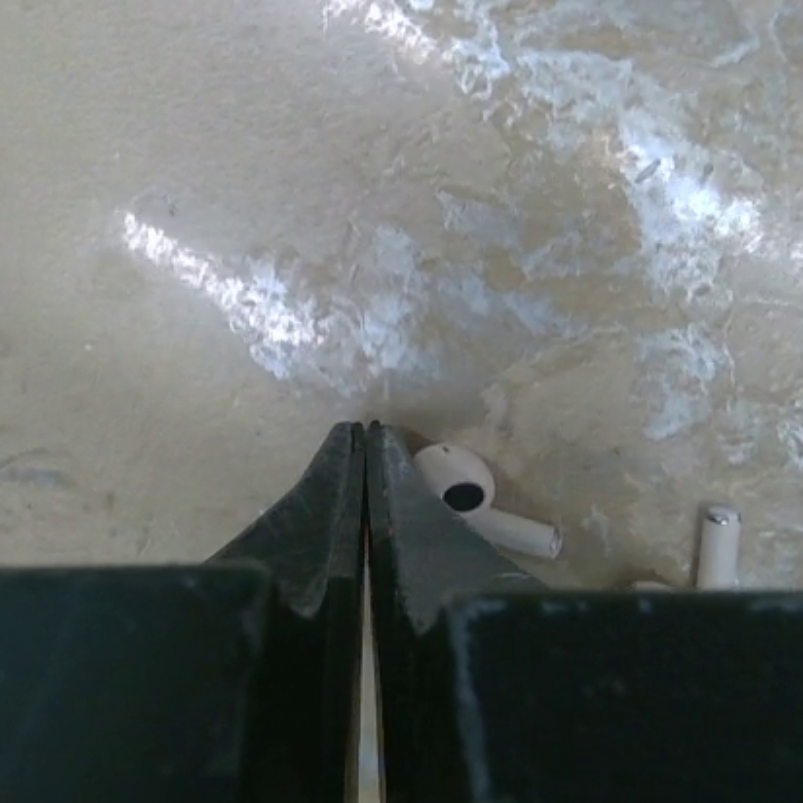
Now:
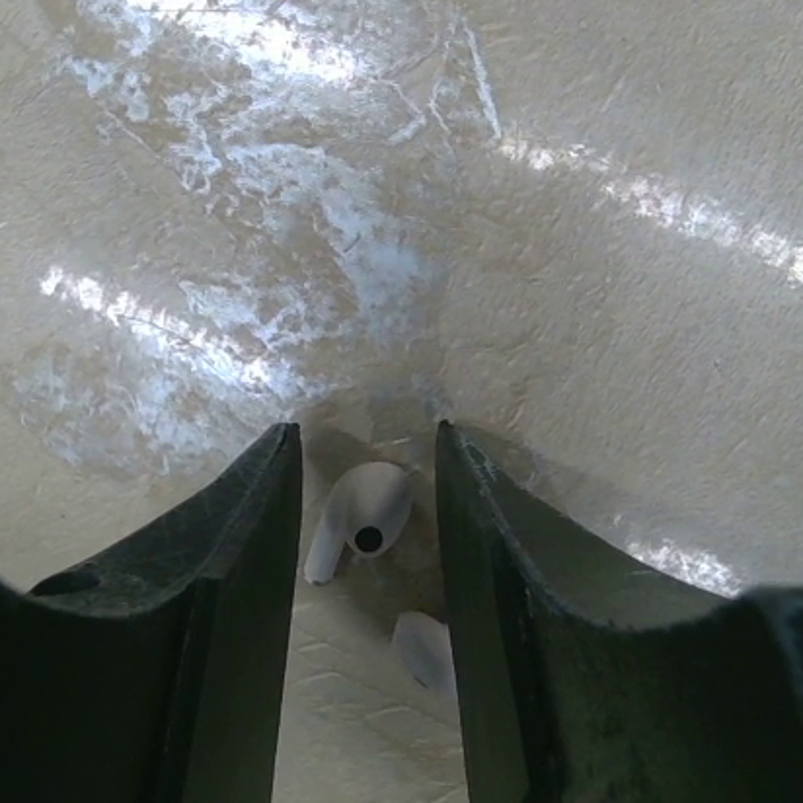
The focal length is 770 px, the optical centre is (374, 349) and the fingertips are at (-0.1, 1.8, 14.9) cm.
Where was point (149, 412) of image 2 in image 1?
[376, 331]
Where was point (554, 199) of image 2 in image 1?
out of view
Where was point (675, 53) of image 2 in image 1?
out of view
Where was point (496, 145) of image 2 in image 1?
out of view
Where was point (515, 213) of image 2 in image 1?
out of view
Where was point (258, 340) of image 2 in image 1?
[517, 268]
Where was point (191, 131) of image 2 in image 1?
[480, 27]
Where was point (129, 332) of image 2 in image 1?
[370, 242]
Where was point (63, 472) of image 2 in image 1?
[267, 385]
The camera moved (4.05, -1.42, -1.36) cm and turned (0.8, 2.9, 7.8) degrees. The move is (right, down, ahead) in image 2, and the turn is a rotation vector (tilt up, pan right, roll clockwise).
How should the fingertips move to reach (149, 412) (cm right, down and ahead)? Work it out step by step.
In image 1: (376, 331)
Lens distortion: small
Without the rotation = (376, 331) rotated by (-0.8, -2.9, -7.8) degrees = (335, 344)
Disparity in x = 335 - 149 = 186 px
Pixels from centre = 335 - 374 = -39 px
Depth = (focal length · move right - pixels from centre · move ahead) / disparity = (770 · 4.05 - (-39) · (-1.36)) / 186 = (3118.5 - 53.04) / 186 = 3065.46 / 186 = 16.5 cm
Right of the camera = (x - centre x) · depth / focal length = (149 - 374) · 16.5 / 770 = -4.8 cm
Down from the camera = (y - centre y) · depth / focal length = (412 - 349) · 16.5 / 770 = 1.4 cm
Offset = (right, down, depth) - fingertips = (-4.8, 1.4, 16.5) - (-0.1, 1.8, 14.9) = (-4.7, -0.4, 1.6) cm
Between the fingers? maybe
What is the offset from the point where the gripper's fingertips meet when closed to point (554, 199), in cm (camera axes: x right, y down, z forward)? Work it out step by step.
In image 1: out of view, so can't triangulate
Depth by eye ≈ 14.1 cm
Right of the camera = (x - centre x) · depth / focal length = (554 - 374) · 14.1 / 770 = 3.3 cm
Down from the camera = (y - centre y) · depth / focal length = (199 - 349) · 14.1 / 770 = -2.7 cm
Offset = (right, down, depth) - fingertips = (3.3, -2.7, 14.1) - (-0.1, 1.8, 14.9) = (3.4, -4.5, -0.8) cm
Between the fingers? no
